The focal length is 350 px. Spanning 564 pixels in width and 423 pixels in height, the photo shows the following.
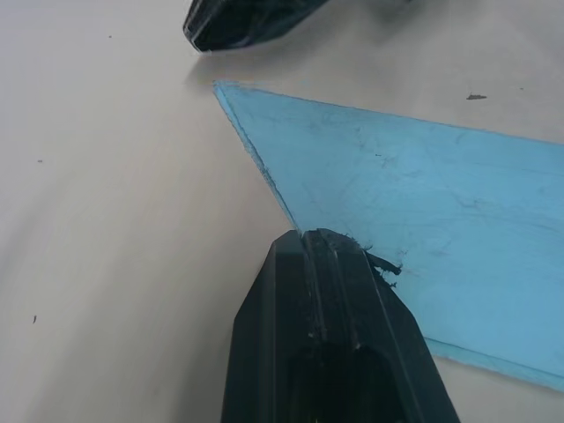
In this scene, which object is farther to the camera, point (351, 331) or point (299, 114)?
point (299, 114)

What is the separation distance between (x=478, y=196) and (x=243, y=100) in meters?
0.082

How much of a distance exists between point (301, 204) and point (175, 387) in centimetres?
5.7

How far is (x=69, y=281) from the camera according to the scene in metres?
0.091

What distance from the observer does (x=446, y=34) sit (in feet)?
0.443

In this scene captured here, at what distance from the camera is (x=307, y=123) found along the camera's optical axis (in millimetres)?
113

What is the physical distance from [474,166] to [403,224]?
32mm

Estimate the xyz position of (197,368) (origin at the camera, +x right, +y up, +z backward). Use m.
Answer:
(-0.020, -0.037, -0.081)

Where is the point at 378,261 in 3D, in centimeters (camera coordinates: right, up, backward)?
(2.6, -1.4, -9.5)

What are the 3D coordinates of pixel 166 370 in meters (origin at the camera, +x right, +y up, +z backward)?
(-0.027, -0.037, -0.081)

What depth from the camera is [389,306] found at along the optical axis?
0.066 metres

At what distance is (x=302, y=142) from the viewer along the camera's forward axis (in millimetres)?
111

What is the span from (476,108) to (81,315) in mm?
145

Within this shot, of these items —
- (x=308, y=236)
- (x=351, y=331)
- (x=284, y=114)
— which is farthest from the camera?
(x=284, y=114)

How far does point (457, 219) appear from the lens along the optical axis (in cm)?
10.0

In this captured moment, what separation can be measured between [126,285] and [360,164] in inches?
2.99

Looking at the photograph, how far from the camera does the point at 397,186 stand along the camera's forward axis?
0.345ft

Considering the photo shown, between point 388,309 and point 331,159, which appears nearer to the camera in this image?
point 388,309

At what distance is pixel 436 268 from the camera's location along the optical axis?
0.093 m

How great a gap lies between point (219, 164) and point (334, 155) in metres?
0.037

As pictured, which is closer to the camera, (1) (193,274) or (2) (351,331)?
(2) (351,331)

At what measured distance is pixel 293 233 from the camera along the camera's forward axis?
0.279 ft

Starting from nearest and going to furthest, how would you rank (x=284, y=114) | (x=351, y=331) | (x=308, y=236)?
(x=351, y=331) < (x=308, y=236) < (x=284, y=114)
